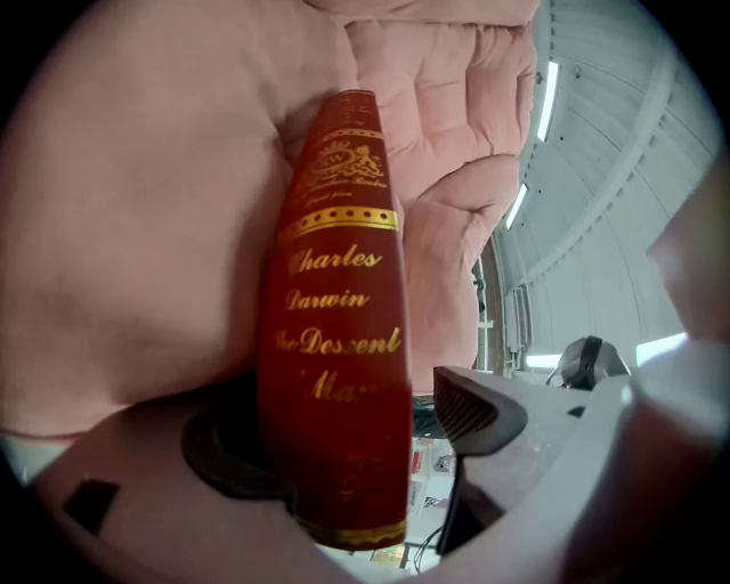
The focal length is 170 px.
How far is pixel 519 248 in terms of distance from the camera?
3090mm

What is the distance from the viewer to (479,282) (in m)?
3.532

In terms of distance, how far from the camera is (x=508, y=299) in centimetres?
339.0

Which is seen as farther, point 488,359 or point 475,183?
point 488,359

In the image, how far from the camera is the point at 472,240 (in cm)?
33.7

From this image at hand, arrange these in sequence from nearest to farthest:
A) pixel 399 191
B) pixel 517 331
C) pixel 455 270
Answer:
pixel 455 270 < pixel 399 191 < pixel 517 331

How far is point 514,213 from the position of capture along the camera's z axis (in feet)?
9.040

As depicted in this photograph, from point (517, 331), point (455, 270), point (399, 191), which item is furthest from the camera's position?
point (517, 331)

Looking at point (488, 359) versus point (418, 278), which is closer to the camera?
point (418, 278)

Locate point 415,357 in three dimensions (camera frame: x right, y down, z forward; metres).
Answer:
(0.087, 0.110, 0.262)

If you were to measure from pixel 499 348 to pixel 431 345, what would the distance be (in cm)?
427.6

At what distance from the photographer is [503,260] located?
3.822m

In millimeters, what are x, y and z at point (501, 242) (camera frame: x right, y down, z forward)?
(3813, -1308, 3890)

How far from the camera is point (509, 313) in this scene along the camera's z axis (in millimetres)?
3328

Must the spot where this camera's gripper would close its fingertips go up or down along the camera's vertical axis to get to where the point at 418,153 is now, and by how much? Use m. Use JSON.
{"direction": "up", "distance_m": 0.334}

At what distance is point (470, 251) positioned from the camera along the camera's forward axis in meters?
0.324

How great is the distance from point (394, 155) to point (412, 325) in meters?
0.316

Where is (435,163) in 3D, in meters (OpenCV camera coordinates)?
(0.164, -0.285, 0.320)

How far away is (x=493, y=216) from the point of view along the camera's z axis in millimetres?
382

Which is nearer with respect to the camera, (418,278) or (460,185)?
(418,278)

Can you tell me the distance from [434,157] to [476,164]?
0.170m

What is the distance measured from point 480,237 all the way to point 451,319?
245 millimetres

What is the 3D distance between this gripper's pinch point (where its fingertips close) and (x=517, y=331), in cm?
444.5

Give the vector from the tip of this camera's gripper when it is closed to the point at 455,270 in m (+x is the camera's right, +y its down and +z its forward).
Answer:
(0.162, -0.088, 0.179)

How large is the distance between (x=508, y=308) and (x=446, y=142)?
458.8 cm

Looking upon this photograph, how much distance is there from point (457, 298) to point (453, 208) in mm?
236
